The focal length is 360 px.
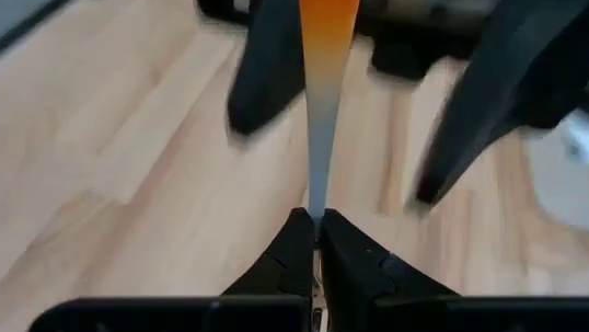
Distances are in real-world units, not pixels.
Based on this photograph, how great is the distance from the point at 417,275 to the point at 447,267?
0.986 ft

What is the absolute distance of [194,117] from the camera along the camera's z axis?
363mm

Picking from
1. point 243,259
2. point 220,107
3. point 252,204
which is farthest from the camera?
point 220,107

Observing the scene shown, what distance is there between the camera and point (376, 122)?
41.9 centimetres

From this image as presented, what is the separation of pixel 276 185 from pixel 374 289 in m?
0.280

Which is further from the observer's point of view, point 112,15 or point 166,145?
point 112,15

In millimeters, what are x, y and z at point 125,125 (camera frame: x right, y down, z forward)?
(-164, -39, 340)

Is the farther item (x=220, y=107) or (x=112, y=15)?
(x=112, y=15)

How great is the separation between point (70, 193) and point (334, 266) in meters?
0.285

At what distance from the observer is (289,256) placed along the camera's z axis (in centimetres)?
7.3

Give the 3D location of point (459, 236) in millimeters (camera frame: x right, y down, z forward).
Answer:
(163, 70, 356)

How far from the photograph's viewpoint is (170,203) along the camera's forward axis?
1.006ft

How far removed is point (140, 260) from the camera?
27.5 centimetres

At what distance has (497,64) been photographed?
0.077m

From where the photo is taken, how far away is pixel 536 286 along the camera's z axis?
34.3 cm

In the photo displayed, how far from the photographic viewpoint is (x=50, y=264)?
0.259 metres

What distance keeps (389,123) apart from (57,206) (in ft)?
1.131
